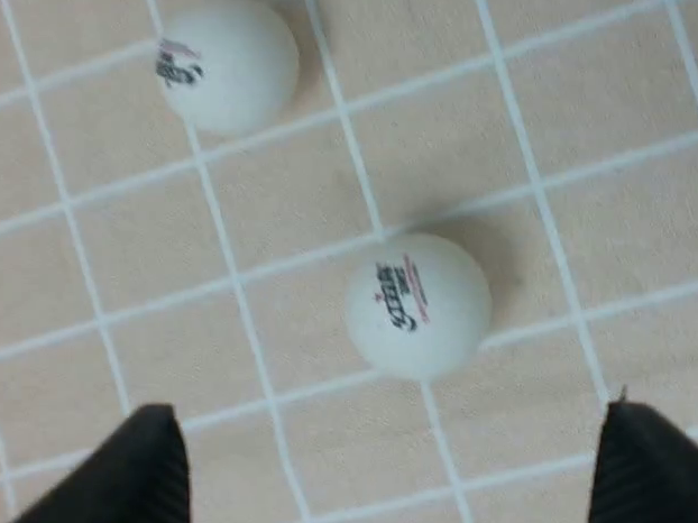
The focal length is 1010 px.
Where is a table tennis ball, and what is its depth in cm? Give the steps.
Location: (420, 299)
Endpoints: (418, 235), (418, 381)
Apparent span = 381 - 235 = 146 px
Physical span ≈ 3.8 cm
Distance = focal length × physical span / apparent span = 1010 × 3.8 / 146 = 26.3 cm
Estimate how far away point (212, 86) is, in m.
0.266
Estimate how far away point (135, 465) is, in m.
0.098
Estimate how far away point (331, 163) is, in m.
0.297
